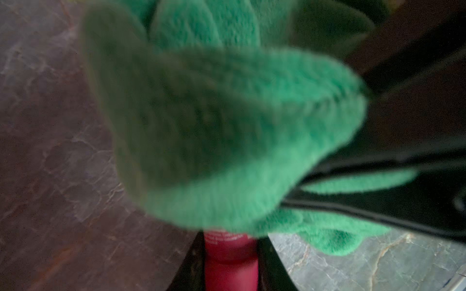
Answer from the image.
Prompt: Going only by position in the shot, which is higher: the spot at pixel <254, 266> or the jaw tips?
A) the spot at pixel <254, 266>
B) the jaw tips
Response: B

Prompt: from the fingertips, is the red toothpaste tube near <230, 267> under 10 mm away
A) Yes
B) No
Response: B

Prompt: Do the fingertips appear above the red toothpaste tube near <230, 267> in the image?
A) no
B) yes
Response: B

